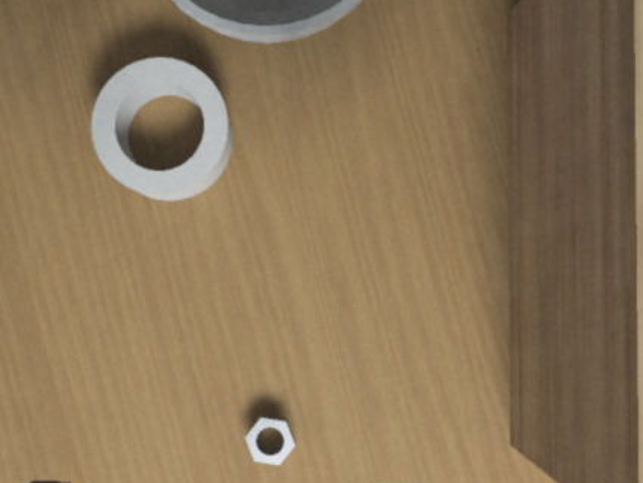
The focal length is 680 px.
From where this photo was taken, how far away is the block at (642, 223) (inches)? 6.5 in
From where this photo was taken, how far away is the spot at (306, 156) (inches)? 10.2 in
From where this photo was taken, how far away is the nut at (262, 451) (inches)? 9.7 in
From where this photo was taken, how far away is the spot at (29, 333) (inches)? 9.9 in
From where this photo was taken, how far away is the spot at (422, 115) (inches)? 10.3 in
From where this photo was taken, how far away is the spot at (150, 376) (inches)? 10.0 in
